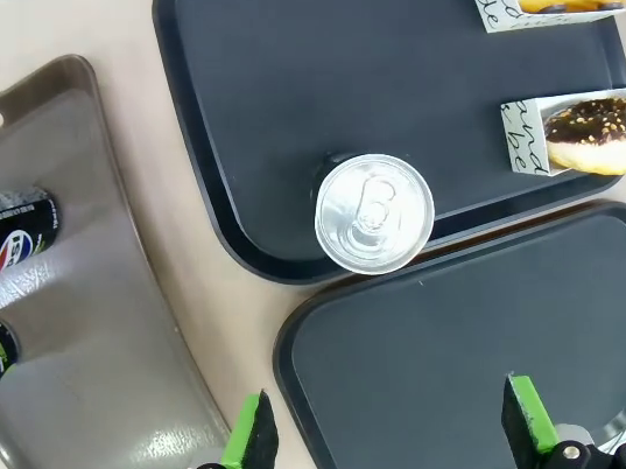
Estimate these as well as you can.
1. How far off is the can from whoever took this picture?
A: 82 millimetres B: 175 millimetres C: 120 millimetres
B
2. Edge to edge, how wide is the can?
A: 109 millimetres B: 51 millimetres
B
